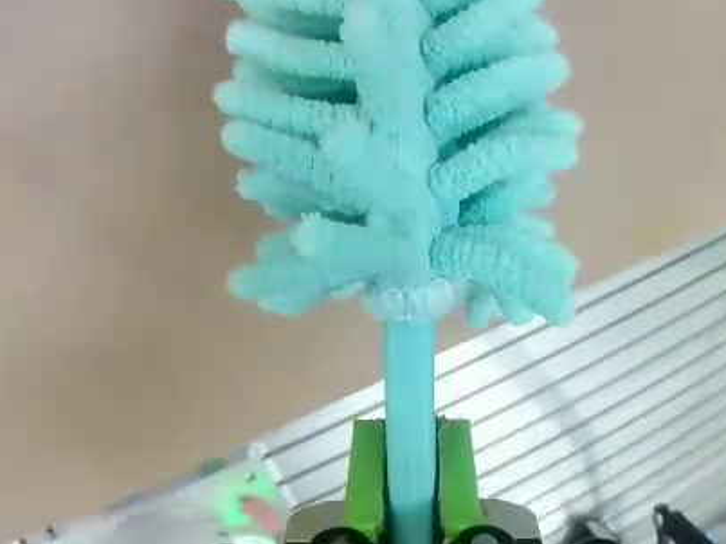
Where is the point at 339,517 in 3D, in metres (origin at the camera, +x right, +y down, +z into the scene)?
(-0.005, 0.050, 0.127)

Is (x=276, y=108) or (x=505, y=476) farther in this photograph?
(x=505, y=476)

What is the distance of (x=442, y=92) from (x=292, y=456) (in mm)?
436

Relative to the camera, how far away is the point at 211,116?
0.896ft

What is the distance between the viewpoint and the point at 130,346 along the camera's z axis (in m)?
0.295

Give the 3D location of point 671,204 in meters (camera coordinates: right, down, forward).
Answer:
(0.179, -0.041, 0.352)

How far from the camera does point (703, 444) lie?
2.087 ft

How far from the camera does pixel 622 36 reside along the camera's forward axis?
312 mm

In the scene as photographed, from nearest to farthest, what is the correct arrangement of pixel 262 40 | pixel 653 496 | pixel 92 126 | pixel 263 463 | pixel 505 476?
pixel 262 40 → pixel 92 126 → pixel 263 463 → pixel 505 476 → pixel 653 496

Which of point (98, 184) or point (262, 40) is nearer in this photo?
point (262, 40)

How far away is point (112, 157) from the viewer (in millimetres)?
267

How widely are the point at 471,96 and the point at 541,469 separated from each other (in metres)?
0.536

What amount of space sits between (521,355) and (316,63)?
45.6 cm

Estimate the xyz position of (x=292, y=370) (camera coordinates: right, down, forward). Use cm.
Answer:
(-3.5, 4.8, 32.1)

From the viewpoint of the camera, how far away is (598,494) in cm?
61.4

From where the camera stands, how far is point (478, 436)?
54.8 cm

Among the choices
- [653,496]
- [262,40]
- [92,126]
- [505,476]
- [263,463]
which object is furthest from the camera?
[653,496]

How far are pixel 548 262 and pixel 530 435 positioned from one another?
0.480 m

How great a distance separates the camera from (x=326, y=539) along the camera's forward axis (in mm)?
113

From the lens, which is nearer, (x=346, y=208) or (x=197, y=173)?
(x=346, y=208)

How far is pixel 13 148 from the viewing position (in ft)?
0.829

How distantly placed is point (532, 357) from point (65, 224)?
39.3 centimetres

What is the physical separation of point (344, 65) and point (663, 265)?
20.21 inches
